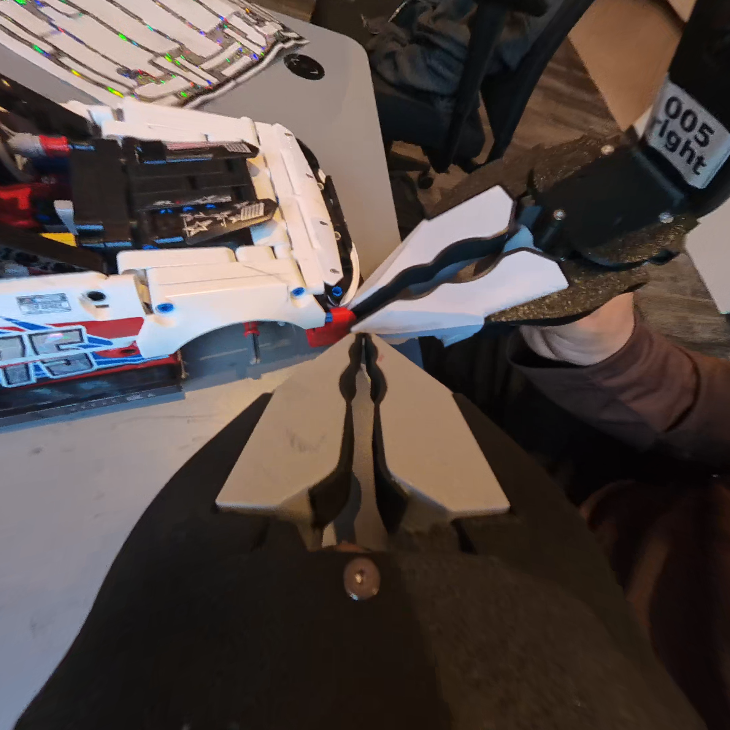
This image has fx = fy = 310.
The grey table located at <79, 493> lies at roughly 0.12 meters from the camera.
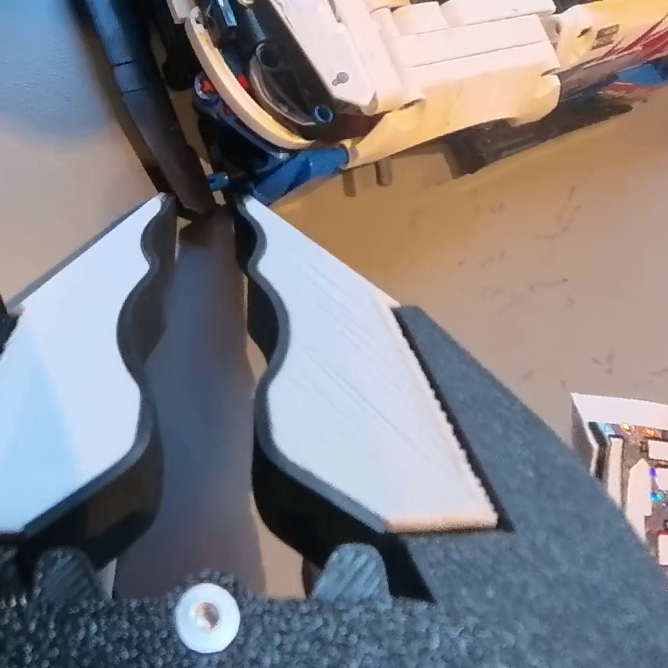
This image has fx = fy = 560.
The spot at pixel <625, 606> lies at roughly 0.07 meters from the camera.
